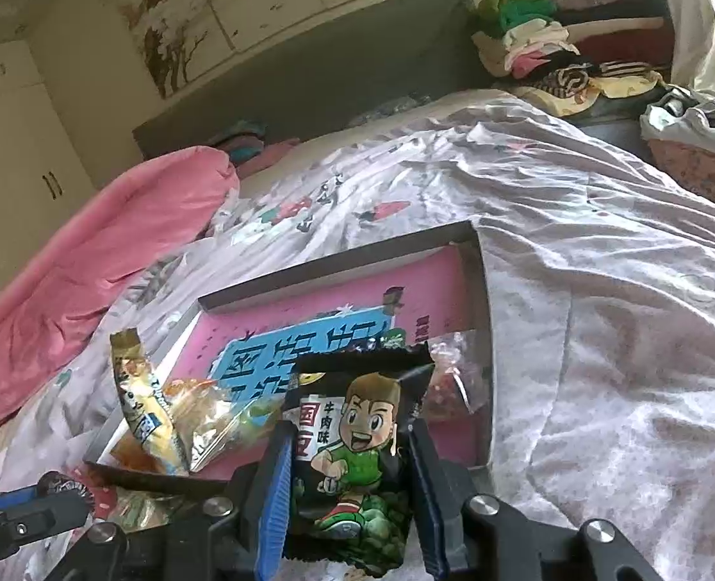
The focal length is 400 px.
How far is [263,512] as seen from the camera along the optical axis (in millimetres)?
71

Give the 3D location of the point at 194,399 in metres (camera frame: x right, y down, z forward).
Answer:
(-0.112, 0.072, 0.245)

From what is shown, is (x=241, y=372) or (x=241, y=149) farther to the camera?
(x=241, y=149)

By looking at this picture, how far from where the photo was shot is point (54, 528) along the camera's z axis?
11.4 cm

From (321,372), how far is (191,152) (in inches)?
44.93

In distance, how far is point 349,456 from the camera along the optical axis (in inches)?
3.79

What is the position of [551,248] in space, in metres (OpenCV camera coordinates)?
(0.150, -0.035, 0.278)

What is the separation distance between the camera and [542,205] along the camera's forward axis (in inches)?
13.63

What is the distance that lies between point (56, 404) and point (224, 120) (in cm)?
212.3

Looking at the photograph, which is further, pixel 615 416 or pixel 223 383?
pixel 223 383

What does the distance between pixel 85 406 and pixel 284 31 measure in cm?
224.1

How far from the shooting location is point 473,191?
46.8 centimetres

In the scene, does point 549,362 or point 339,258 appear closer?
point 549,362

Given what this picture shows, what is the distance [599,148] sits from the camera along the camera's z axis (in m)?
0.434

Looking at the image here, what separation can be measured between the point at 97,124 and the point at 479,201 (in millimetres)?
2963

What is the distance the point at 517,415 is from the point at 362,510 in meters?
0.125

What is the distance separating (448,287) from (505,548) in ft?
0.774

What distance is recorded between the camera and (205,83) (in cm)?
205.5

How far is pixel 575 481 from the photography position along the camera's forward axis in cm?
13.5

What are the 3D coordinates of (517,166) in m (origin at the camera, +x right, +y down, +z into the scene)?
(0.212, -0.169, 0.476)

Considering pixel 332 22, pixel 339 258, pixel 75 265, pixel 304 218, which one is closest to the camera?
pixel 339 258

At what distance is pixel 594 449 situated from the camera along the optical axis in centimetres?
14.4

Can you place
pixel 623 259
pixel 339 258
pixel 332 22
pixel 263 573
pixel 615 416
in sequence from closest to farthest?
pixel 263 573 → pixel 615 416 → pixel 623 259 → pixel 339 258 → pixel 332 22
